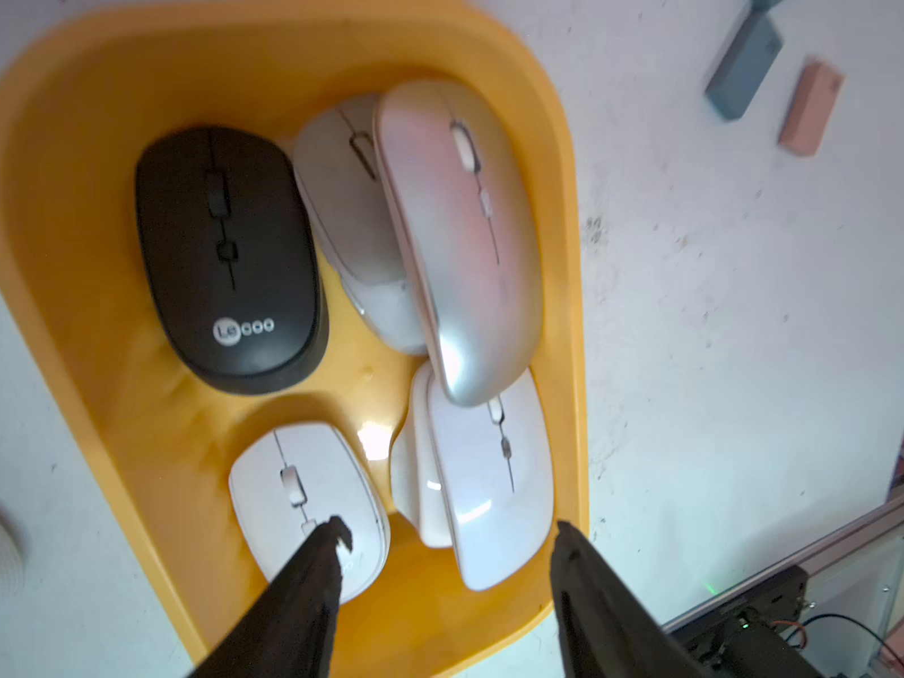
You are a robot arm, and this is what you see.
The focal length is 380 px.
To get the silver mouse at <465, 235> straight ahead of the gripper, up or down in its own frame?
up

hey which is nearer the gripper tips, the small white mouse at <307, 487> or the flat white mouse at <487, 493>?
flat white mouse

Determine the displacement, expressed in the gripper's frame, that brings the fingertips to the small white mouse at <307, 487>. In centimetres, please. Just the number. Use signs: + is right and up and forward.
-6.3, -5.0, 6.3

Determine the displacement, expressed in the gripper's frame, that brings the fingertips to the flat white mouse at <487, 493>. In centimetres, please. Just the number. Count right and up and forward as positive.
1.9, -4.5, 5.6

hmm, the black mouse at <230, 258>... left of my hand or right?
left

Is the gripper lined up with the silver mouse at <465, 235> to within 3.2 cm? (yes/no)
no

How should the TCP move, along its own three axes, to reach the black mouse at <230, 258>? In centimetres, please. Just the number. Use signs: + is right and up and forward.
-7.8, 4.8, 7.3

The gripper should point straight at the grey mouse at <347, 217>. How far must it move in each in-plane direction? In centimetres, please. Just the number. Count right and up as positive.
-3.6, 6.0

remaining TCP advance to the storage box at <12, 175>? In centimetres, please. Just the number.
3.6

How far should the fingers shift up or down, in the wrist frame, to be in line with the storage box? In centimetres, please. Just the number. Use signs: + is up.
7.9

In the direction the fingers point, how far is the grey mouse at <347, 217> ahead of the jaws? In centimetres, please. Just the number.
8.3

